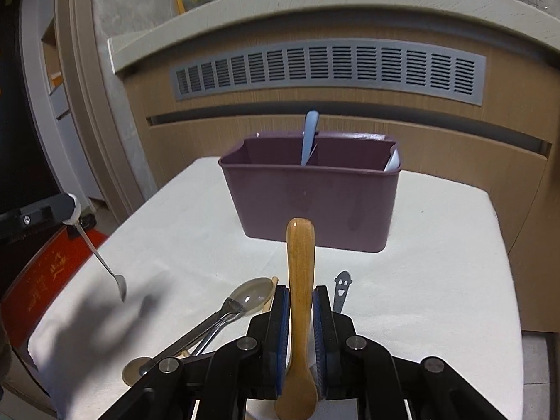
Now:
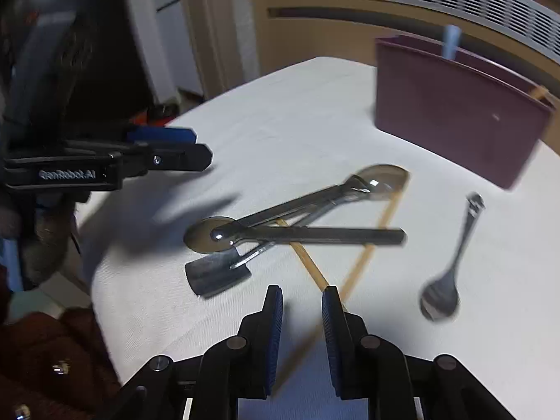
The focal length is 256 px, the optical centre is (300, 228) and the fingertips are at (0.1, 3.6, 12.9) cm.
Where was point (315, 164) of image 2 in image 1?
[199, 293]
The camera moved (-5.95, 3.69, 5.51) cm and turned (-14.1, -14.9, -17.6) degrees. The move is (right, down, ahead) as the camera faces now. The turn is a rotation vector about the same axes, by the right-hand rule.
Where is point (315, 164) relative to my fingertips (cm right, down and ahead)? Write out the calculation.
Same point in image 1: (199, 293)
Lens distortion: too large to triangulate
Depth by eye ≈ 23.1 cm
Right of the camera = (x - centre x) × depth / focal length = (315 - 300) × 23.1 / 256 = 1.4 cm
Down from the camera = (y - centre y) × depth / focal length = (164 - 228) × 23.1 / 256 = -5.8 cm
Offset = (right, down, depth) - fingertips = (1.4, -5.8, 23.1) - (0.1, 3.6, 12.9) = (1.3, -9.4, 10.2) cm
Between the fingers? no
